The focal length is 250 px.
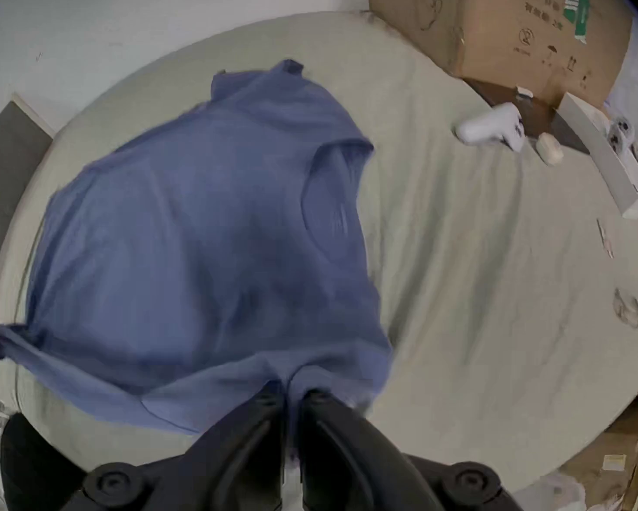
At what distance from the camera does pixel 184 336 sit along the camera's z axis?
0.607ft

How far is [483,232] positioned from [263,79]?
0.351 meters

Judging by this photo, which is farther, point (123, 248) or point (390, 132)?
point (390, 132)

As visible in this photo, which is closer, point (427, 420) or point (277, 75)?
point (427, 420)

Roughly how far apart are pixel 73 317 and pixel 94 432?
161mm

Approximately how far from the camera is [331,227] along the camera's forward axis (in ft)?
0.725

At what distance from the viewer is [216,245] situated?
0.213 m

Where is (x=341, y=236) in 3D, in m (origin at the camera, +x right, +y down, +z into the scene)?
(0.020, -0.017, 0.220)

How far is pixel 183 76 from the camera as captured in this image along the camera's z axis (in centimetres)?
45.1

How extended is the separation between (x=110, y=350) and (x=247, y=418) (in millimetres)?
216

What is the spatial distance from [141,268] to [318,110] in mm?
273

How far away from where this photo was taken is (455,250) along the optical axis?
21.9 cm

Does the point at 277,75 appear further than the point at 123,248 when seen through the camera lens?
Yes

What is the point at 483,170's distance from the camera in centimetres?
25.5

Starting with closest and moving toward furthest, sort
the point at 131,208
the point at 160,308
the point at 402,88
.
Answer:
the point at 160,308
the point at 131,208
the point at 402,88

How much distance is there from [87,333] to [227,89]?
0.391 meters

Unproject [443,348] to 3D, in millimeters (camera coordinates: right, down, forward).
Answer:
(109, 76, 186)

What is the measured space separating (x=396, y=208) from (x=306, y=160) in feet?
0.335

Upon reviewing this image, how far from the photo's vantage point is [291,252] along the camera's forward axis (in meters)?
0.207

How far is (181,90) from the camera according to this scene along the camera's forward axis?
0.411 meters

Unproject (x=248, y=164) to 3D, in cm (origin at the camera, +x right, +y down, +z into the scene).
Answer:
(-7.2, -9.7, 24.2)

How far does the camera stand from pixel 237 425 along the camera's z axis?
0.064 m

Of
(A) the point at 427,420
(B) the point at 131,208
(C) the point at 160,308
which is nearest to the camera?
(A) the point at 427,420
